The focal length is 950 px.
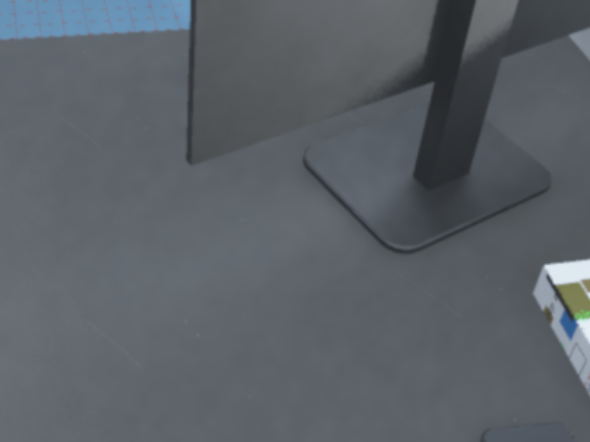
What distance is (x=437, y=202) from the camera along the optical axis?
91.7 cm

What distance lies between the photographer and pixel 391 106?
3.421ft

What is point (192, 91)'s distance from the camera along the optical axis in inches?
27.50

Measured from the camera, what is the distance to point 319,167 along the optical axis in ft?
3.079

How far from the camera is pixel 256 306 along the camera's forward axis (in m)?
0.813

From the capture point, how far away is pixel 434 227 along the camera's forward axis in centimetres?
89.1
